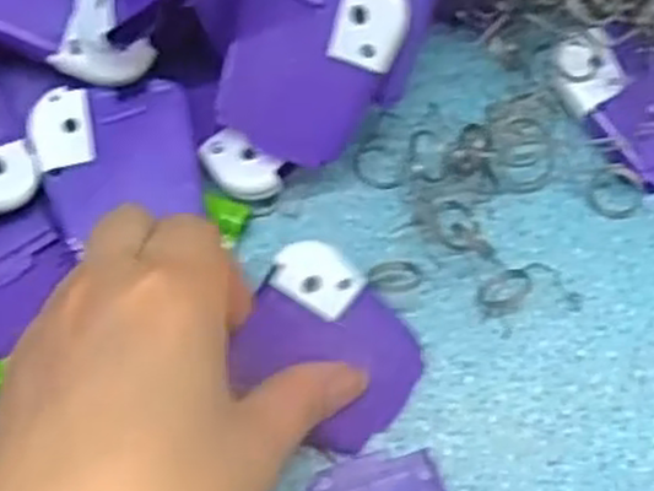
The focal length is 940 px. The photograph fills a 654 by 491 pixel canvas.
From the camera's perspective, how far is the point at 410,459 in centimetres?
31.1

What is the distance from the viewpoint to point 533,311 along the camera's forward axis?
12.87 inches

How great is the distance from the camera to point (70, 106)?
0.320 m

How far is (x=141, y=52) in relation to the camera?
0.319 meters

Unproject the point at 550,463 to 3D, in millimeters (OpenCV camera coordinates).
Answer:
(76, 74, 312)

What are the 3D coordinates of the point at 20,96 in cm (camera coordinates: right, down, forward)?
(-10.2, -4.9, 32.3)

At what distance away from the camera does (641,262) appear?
1.093 ft

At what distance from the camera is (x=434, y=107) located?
35.2 cm

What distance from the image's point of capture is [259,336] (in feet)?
0.957

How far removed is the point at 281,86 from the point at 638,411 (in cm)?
16.2

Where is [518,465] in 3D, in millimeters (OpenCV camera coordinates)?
(65, 75, 312)

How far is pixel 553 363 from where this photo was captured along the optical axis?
322 millimetres

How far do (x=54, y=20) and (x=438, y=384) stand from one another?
0.173 m

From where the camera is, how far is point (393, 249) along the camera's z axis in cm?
33.4
